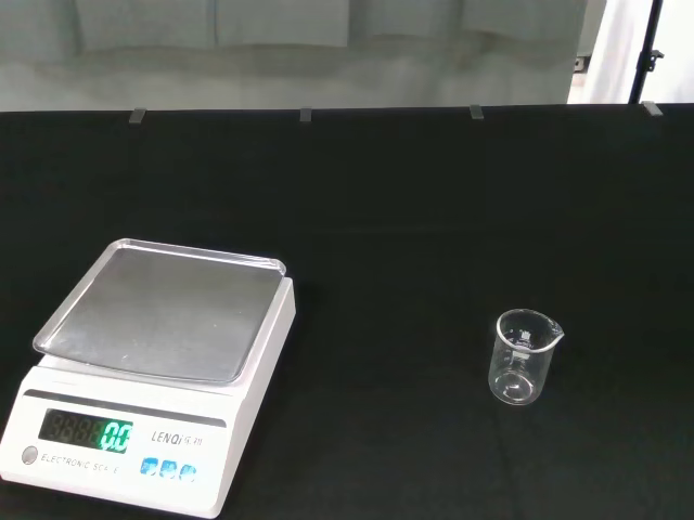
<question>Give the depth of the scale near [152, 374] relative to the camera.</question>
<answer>21.7 in</answer>
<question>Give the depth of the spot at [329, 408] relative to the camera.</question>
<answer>24.0 in</answer>
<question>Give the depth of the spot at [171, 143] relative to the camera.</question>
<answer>38.4 in</answer>
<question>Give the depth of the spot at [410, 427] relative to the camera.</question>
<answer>23.4 in</answer>
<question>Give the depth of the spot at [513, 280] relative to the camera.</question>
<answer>29.6 in</answer>
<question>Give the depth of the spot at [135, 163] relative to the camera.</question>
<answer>36.7 in</answer>
